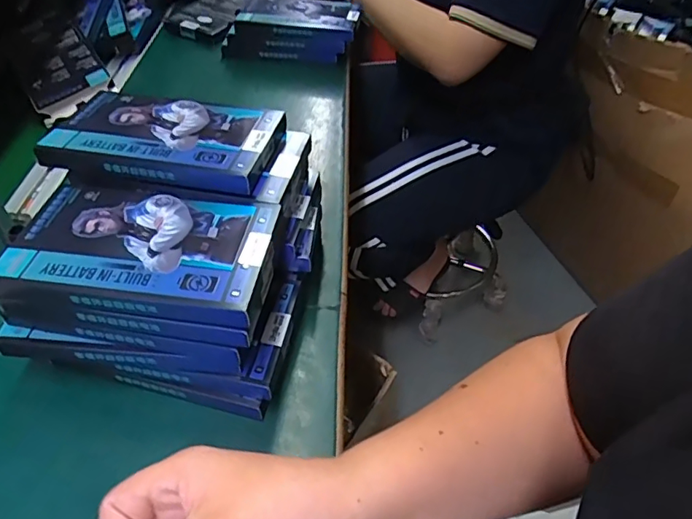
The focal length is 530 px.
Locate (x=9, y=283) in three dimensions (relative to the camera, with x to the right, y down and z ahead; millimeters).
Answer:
(-205, 15, 313)

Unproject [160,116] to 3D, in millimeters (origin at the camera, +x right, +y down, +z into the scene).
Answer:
(-146, -113, 411)

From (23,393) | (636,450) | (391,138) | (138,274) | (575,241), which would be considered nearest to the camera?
(636,450)

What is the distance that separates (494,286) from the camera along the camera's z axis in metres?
1.339

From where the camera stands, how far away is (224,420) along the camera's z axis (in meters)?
0.362

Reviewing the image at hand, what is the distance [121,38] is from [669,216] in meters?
1.067

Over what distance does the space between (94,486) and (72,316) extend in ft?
0.366

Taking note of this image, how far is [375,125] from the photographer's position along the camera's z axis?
43.39 inches

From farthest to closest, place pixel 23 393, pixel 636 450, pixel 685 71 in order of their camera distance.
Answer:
pixel 685 71 → pixel 23 393 → pixel 636 450

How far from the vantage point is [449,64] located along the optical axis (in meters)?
0.802

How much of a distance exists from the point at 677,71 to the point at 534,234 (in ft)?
1.474

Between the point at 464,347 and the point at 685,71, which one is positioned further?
the point at 464,347

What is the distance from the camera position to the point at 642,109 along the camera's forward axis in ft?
3.284

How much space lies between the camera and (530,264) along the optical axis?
1300 mm

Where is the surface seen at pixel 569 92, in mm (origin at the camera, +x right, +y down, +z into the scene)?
(420, -314, 1028)

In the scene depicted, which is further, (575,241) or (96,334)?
(575,241)

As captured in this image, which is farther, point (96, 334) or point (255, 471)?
point (96, 334)

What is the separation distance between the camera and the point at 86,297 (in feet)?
1.013

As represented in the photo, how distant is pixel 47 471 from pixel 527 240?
1.139m

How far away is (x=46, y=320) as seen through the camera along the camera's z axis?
0.333 meters

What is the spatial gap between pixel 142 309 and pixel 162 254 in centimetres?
3.7

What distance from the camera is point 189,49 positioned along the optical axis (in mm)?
782

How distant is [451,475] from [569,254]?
1103 millimetres
